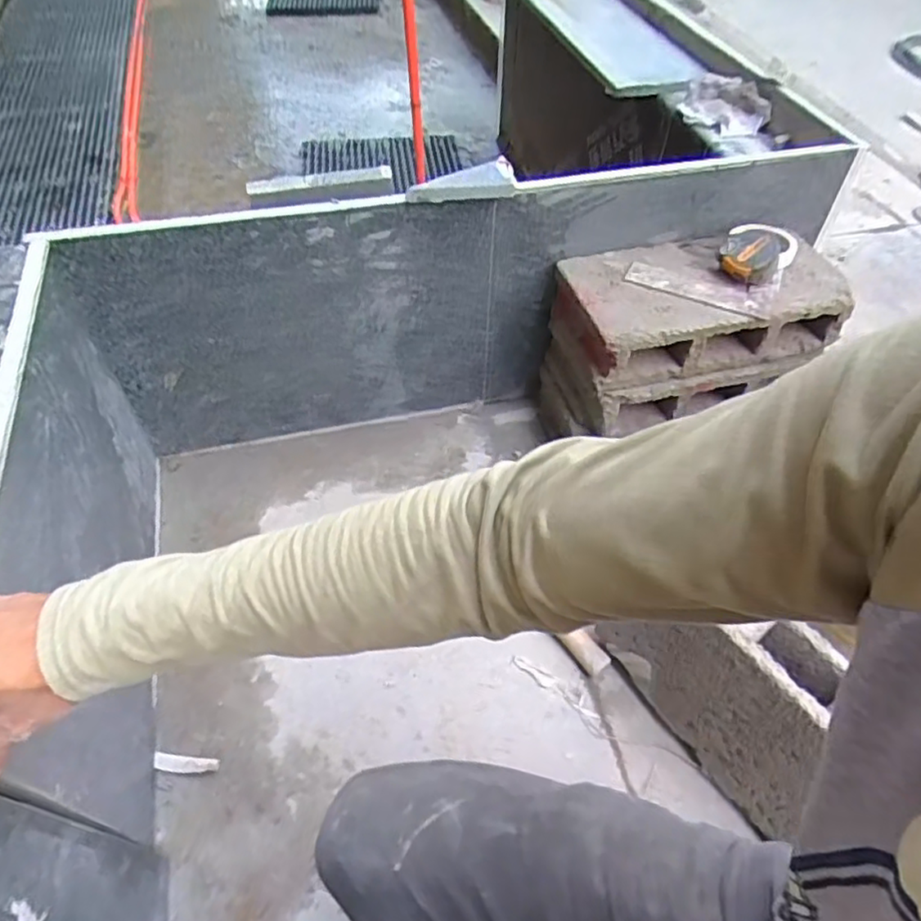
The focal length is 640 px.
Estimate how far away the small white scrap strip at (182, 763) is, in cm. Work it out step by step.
Endpoints: (153, 761), (218, 769)
Physical size ≈ 7.8 cm
Apparent size = sqrt((218 - 153)^2 + (769 - 761)^2) = 65 px
Distance = focal length * physical size / apparent size = 640 * 7.8 / 65 = 76.8 cm
